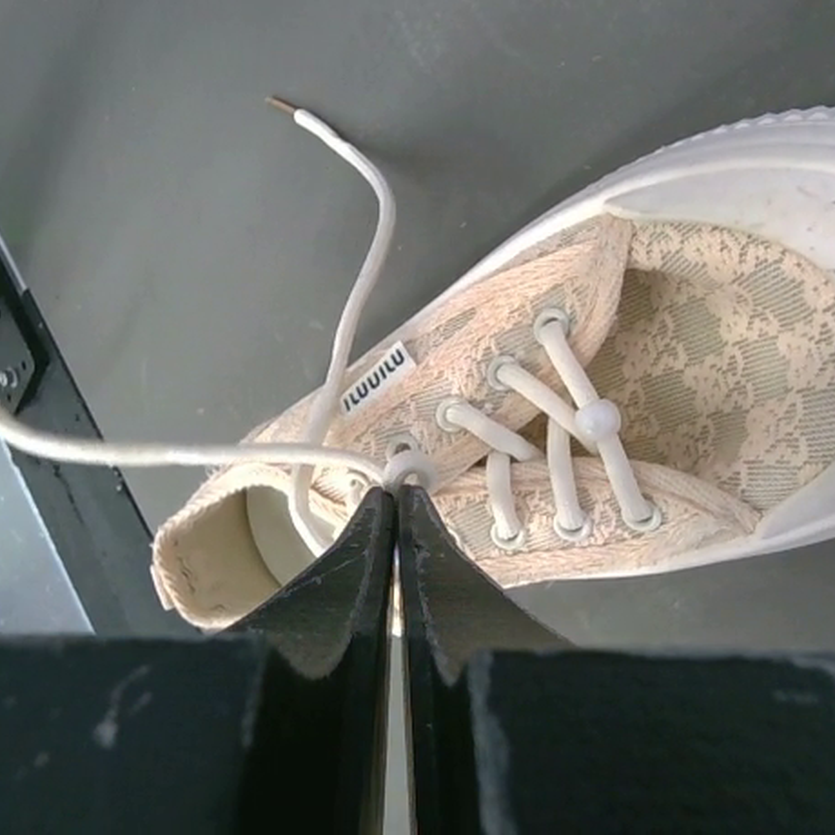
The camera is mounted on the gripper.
If this photo were flipped vertically, which side would the shoe be on, left or right?

right

Looking at this photo's reflection in a mirror, which side of the picture is the shoe on, right or left?

left

